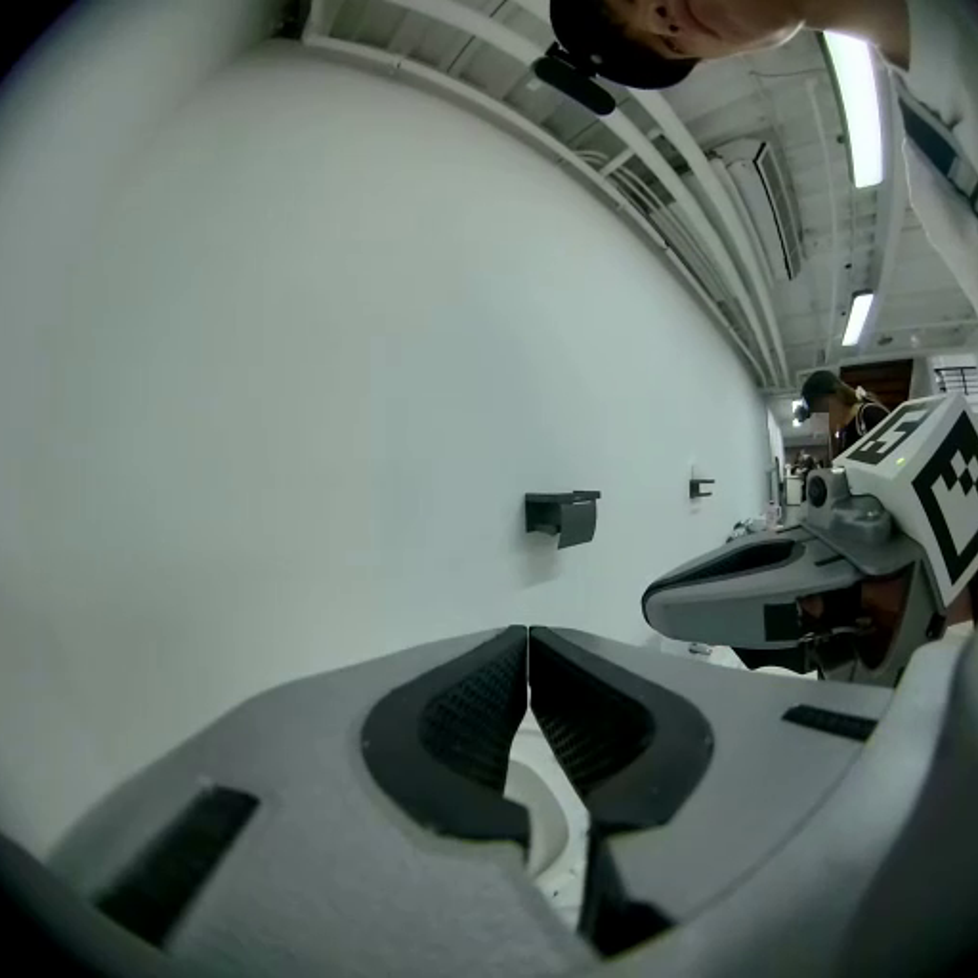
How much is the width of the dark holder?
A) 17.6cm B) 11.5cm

A

